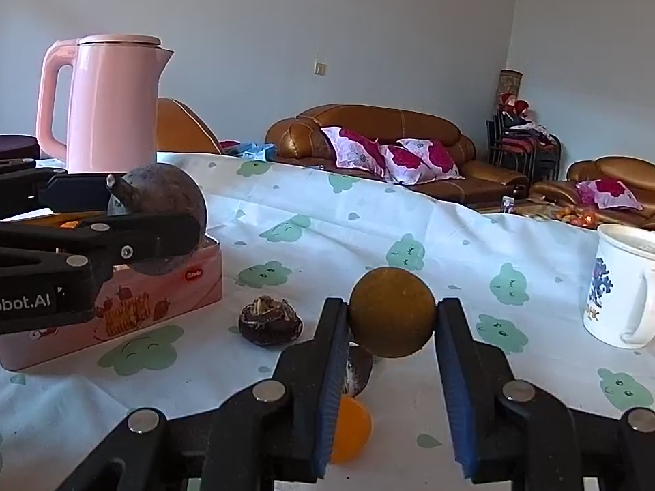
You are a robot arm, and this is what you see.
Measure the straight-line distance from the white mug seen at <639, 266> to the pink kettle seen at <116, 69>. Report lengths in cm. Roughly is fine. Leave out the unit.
61
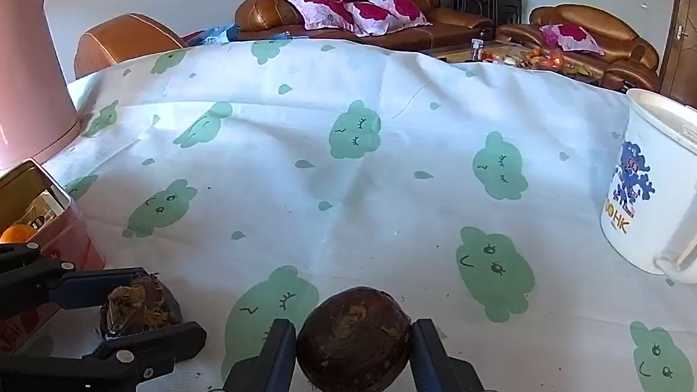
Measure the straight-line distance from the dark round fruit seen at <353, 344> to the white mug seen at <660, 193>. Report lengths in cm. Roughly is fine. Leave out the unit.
19
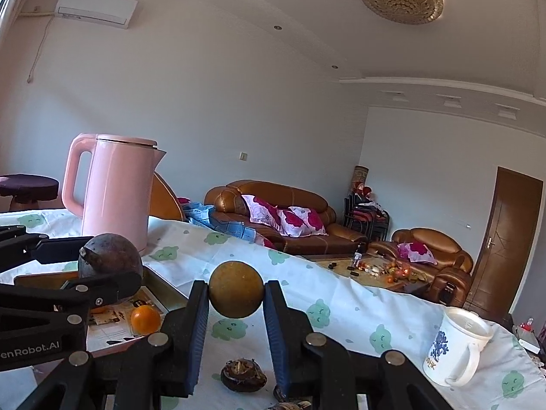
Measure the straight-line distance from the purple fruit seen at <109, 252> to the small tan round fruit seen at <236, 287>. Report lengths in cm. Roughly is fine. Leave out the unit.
10
